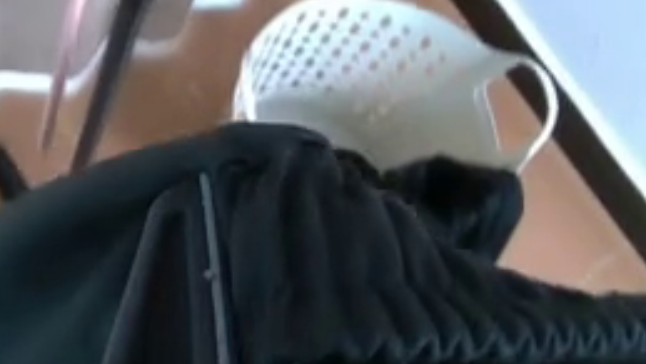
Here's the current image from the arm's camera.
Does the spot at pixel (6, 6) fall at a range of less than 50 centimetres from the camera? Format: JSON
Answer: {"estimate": false}
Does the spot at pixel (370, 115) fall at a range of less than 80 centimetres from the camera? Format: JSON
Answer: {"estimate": false}
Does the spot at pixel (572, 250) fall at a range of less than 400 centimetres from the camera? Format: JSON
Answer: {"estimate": true}
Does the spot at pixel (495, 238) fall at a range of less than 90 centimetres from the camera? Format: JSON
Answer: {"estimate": false}
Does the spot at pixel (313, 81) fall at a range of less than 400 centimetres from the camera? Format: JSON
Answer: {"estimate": true}
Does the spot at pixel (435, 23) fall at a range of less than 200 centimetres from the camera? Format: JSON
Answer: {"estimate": true}
